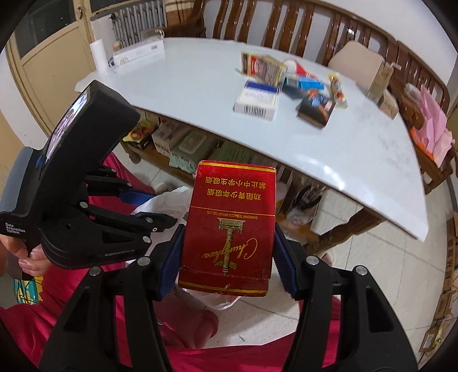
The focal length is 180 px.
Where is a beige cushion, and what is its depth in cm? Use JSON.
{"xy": [357, 62], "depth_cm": 70.1}
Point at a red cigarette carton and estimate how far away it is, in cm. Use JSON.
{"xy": [226, 257], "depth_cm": 9.5}
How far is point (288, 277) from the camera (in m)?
0.070
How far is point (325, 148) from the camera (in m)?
0.225
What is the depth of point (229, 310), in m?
0.524
